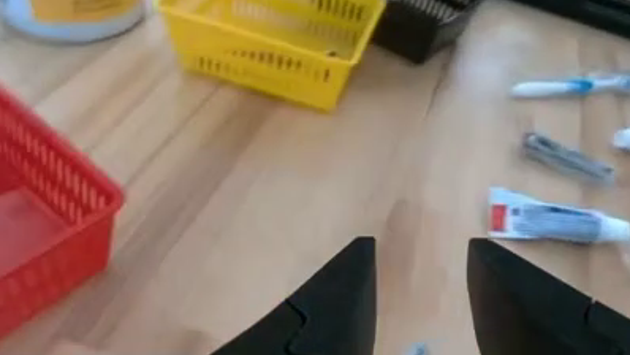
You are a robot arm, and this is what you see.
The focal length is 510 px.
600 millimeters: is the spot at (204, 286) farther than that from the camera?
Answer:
no
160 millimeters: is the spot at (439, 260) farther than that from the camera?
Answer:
yes
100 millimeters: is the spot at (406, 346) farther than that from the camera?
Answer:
yes
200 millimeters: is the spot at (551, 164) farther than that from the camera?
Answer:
yes
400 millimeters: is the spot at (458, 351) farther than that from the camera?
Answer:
no
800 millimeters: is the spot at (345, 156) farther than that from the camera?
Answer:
no
